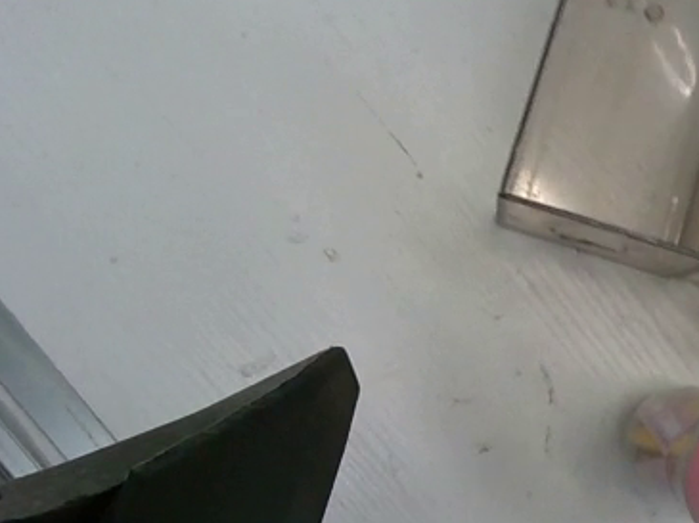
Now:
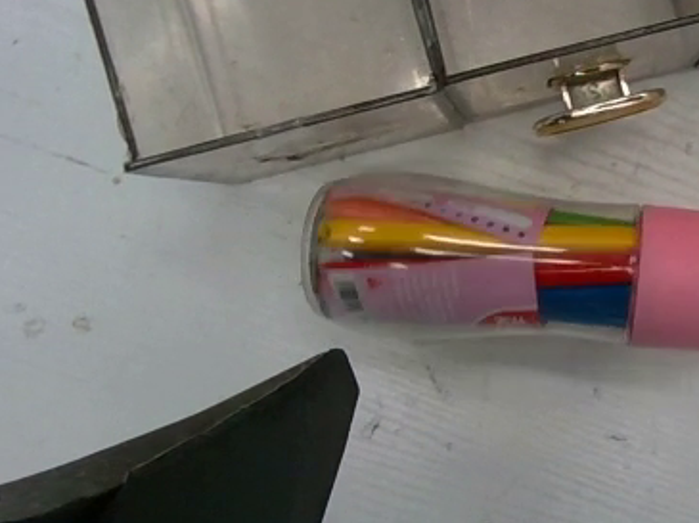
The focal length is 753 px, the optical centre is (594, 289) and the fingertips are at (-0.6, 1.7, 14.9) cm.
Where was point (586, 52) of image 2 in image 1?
out of view
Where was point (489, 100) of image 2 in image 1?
out of view
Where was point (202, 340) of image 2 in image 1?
[404, 314]
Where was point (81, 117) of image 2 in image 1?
[424, 121]
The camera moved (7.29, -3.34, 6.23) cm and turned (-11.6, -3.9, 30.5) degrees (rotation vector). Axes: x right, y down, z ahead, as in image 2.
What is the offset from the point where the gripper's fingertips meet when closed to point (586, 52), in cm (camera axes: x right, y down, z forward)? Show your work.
Same point in image 1: out of view, so can't triangulate
Estimated depth: about 19.4 cm
Right of the camera = (x - centre x) * depth / focal length = (586 - 594) * 19.4 / 753 = -0.2 cm
Down from the camera = (y - centre y) * depth / focal length = (52 - 289) * 19.4 / 753 = -6.1 cm
Offset = (right, down, depth) - fingertips = (-0.2, -6.1, 19.4) - (-0.6, 1.7, 14.9) = (0.4, -7.8, 4.5) cm
Between the fingers? no
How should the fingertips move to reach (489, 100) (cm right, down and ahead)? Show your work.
Same point in image 1: out of view, so can't triangulate
Estimated depth: about 21.6 cm
Right of the camera = (x - centre x) * depth / focal length = (489 - 594) * 21.6 / 753 = -3.0 cm
Down from the camera = (y - centre y) * depth / focal length = (100 - 289) * 21.6 / 753 = -5.4 cm
Offset = (right, down, depth) - fingertips = (-3.0, -5.4, 21.6) - (-0.6, 1.7, 14.9) = (-2.4, -7.1, 6.7) cm
Between the fingers? no
